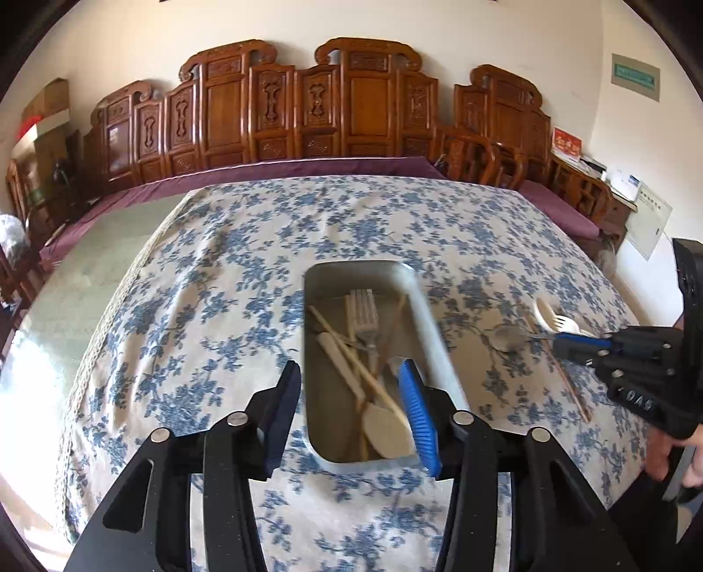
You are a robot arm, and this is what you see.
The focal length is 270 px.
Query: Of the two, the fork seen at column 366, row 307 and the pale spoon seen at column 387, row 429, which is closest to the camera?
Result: pale spoon
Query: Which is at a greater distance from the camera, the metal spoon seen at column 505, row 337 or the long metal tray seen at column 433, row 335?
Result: metal spoon
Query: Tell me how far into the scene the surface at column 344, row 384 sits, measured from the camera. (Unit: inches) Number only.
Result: 9.9
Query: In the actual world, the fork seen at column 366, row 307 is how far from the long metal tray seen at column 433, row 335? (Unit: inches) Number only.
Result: 3.5
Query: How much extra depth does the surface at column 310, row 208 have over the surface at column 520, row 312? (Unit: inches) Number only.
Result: 7.0
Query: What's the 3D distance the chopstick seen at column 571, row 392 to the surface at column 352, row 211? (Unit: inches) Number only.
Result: 18.7
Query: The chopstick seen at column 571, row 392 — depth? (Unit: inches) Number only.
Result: 9.3
